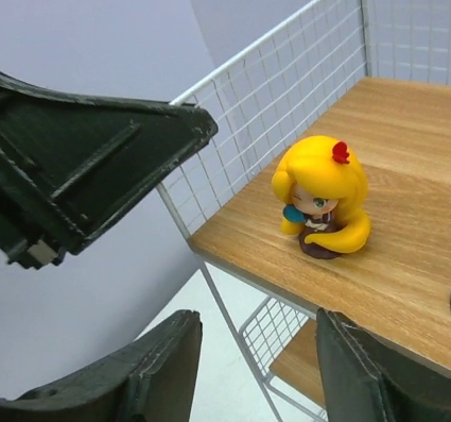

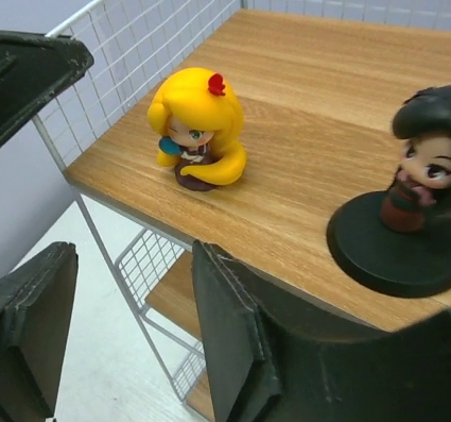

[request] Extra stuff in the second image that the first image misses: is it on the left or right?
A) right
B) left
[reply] A
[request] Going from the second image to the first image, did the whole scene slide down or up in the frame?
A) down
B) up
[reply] A
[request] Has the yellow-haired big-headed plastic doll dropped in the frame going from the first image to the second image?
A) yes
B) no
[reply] B
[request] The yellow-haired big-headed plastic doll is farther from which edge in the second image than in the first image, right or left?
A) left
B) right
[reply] B
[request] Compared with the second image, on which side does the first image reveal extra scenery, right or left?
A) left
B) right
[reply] A
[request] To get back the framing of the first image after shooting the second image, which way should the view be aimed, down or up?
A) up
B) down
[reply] A
